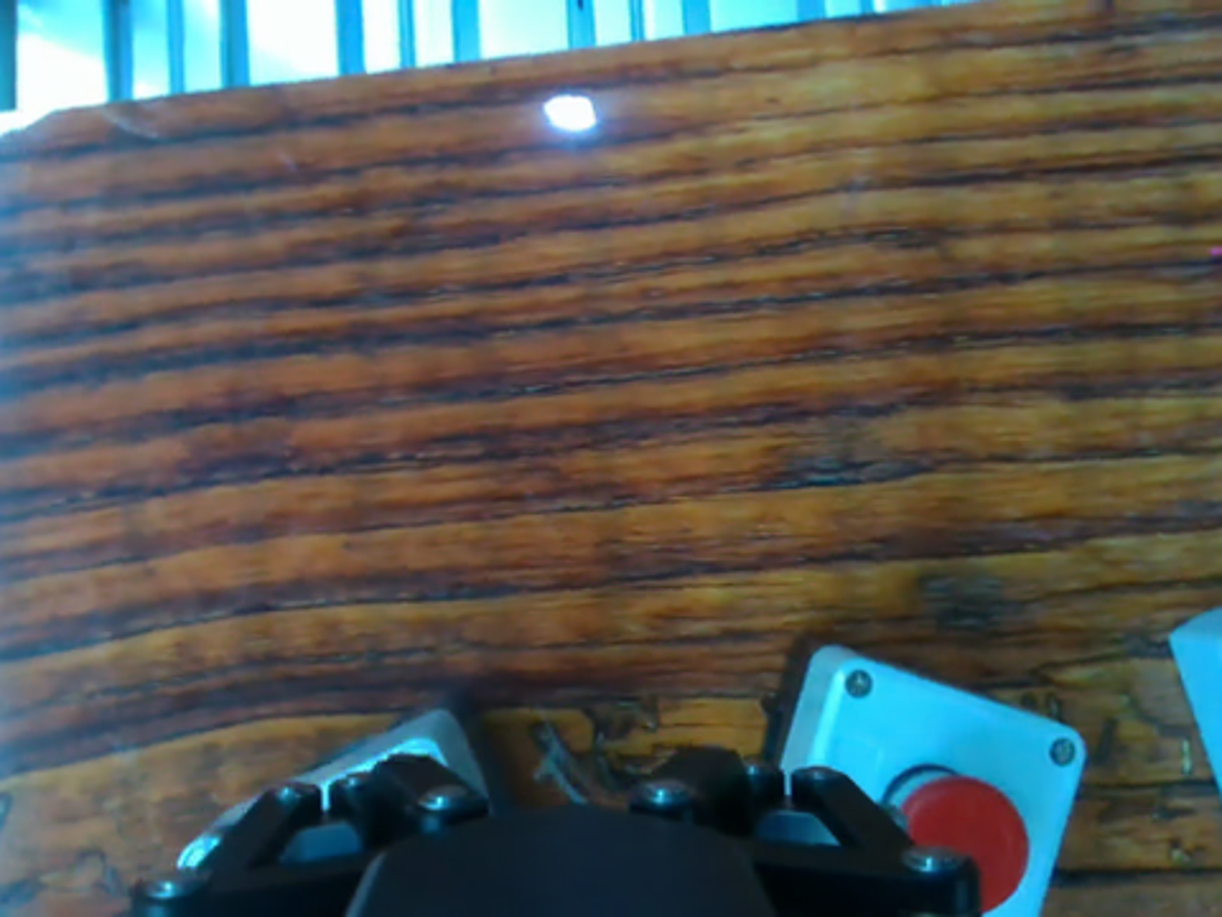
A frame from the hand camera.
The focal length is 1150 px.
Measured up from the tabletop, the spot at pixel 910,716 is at 6.9 cm.
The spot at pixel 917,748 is 6.9 cm above the tabletop.
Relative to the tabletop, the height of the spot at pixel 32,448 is 0.0 cm.
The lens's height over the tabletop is 38.8 cm.
